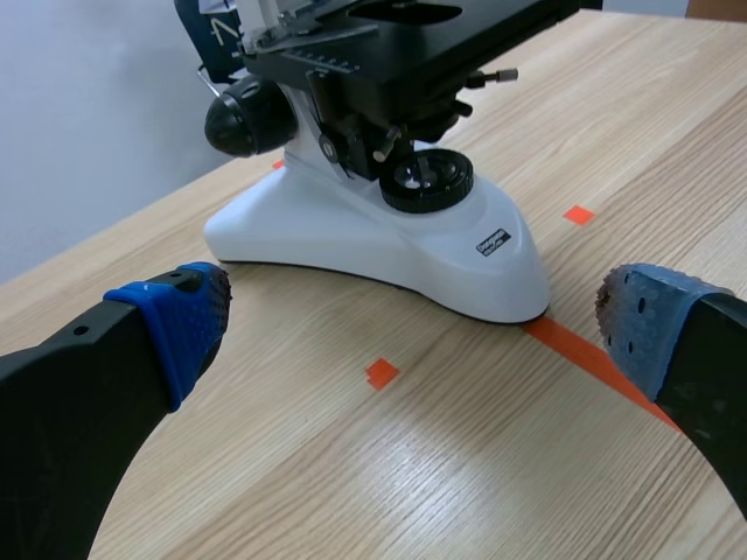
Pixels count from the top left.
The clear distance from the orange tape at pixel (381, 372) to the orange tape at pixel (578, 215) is 19.6 centimeters.
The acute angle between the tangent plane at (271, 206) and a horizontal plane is 17 degrees.
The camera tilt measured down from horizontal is 43 degrees.
